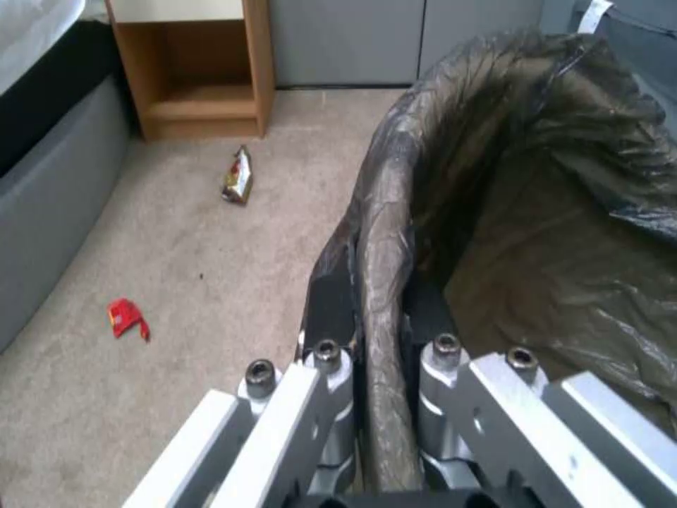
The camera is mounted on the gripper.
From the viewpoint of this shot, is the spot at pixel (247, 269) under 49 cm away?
no
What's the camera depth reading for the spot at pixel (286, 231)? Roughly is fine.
The spot at pixel (286, 231) appears at a camera distance of 89 cm.
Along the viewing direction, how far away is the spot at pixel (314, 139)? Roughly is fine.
The distance between the lens and the spot at pixel (314, 139) is 118 cm.
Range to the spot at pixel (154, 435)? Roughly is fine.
The spot at pixel (154, 435) appears at a camera distance of 57 cm.
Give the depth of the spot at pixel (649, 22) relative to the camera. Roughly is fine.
As far as I can tell, the spot at pixel (649, 22) is 81 cm from the camera.
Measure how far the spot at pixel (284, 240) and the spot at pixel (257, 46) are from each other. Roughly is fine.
Measured point to point, the spot at pixel (284, 240) and the spot at pixel (257, 46) are 53 cm apart.
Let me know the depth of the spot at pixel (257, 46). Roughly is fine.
The spot at pixel (257, 46) lies at roughly 108 cm from the camera.
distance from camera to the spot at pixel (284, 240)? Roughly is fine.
The range from the camera to the spot at pixel (284, 240) is 86 cm.
